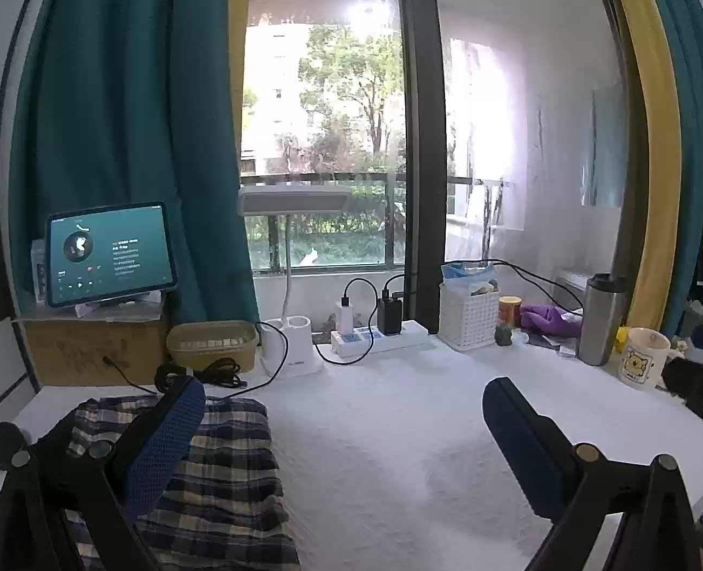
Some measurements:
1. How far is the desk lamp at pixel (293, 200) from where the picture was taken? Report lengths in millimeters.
418
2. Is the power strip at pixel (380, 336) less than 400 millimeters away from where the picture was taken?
Nope.
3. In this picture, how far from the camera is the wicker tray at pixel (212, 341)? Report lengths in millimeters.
529
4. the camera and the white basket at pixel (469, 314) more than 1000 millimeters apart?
Nope.
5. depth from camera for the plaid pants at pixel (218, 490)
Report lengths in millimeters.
264
